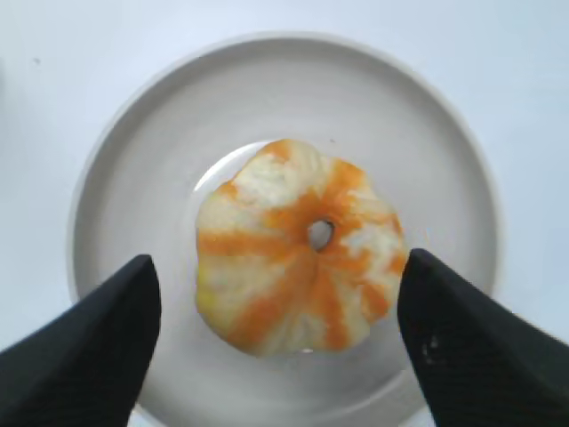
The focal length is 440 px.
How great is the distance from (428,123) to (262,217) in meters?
0.098

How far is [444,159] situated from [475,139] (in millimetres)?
27

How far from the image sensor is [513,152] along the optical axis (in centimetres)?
23.3

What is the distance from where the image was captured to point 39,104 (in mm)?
228

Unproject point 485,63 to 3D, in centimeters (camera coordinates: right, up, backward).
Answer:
(10.3, 6.9, -22.8)

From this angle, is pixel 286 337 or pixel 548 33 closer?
pixel 286 337

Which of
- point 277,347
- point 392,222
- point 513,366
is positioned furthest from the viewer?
point 392,222

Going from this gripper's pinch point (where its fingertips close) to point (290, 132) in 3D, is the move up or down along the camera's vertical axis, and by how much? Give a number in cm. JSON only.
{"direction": "up", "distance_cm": 5.9}

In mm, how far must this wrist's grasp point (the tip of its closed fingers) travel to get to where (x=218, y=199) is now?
81

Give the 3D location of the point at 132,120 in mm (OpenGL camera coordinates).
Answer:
(-77, 38, -219)

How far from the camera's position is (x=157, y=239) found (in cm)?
23.0

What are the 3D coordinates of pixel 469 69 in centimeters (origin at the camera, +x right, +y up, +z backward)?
(9.5, 6.6, -22.8)

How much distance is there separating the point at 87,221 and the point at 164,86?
3.05 inches

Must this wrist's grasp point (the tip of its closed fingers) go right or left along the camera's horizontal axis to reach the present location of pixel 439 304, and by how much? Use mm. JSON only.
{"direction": "right", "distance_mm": 35}

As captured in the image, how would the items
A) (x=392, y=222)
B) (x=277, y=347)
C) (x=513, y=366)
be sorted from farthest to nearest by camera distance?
(x=392, y=222)
(x=277, y=347)
(x=513, y=366)

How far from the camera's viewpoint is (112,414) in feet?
0.298

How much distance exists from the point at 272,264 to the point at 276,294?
1.2cm

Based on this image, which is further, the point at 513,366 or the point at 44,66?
the point at 44,66

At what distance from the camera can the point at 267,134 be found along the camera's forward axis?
0.748 ft

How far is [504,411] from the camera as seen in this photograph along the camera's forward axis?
0.233ft

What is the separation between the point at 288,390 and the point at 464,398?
163mm

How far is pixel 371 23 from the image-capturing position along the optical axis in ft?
0.741

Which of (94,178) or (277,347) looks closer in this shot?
(277,347)

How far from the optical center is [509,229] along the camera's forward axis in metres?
0.238

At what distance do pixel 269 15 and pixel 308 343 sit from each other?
0.533 feet

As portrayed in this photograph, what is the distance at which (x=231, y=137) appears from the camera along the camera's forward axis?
0.745 feet

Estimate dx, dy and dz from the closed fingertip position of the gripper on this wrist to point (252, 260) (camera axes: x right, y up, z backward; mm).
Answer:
(-13, -1, -60)
